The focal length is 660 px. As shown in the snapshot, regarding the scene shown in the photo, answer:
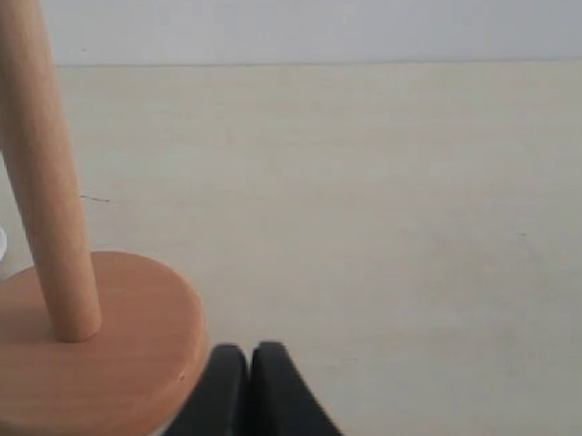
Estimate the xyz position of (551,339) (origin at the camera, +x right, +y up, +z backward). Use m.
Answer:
(0.136, -0.064, -0.359)

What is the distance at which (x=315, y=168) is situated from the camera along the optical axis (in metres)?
0.50

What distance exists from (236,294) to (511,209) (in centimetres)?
20.0

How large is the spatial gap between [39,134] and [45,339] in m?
0.12

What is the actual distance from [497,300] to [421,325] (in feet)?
0.17

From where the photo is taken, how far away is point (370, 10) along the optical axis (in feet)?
2.08

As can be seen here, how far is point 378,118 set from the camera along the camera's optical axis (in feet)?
1.86

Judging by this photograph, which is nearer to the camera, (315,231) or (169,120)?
(315,231)

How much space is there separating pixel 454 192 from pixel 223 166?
169mm

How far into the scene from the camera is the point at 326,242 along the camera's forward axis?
0.42 meters

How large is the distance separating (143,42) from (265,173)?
23.9cm

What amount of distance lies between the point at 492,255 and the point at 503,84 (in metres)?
0.27

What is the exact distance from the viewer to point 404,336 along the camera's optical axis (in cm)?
35.8

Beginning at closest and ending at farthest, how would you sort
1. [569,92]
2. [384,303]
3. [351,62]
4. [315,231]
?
[384,303] → [315,231] → [569,92] → [351,62]

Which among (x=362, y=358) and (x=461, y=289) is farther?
(x=461, y=289)

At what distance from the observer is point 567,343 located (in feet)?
1.17

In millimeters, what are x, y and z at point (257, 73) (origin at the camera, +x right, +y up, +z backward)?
(-33, 140, -642)

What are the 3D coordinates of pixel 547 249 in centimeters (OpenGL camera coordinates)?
(15.8, -1.9, -42.3)

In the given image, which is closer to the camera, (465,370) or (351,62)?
(465,370)

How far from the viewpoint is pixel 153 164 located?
501 mm

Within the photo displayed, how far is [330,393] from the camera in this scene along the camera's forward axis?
0.33 metres

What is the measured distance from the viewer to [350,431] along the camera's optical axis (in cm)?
30.8

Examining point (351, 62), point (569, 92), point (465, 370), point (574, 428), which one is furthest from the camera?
point (351, 62)
